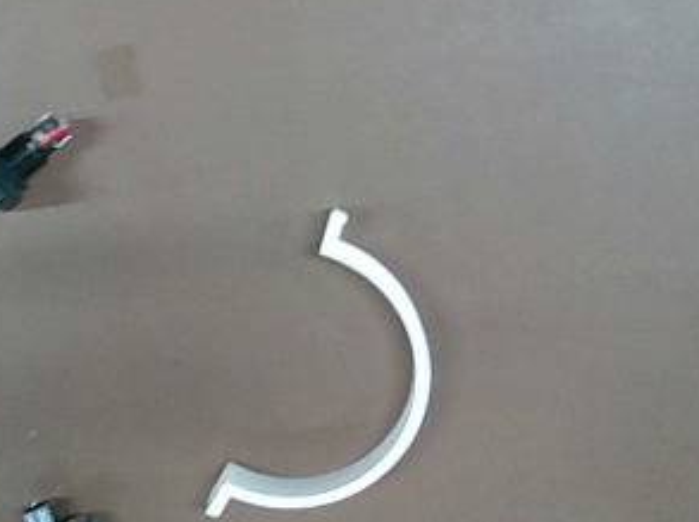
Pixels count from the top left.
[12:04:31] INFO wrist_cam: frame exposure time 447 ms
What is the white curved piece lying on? The white curved piece is lying on a plain brownish surface.
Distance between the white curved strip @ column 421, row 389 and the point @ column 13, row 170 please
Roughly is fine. 262mm
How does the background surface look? Plain, flat and brownish-grey
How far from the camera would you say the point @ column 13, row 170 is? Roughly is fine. 500mm
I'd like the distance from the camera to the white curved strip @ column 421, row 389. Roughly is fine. 541mm
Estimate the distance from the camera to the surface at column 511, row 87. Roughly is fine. 528mm
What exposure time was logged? 447 ms
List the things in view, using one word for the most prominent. Bracket
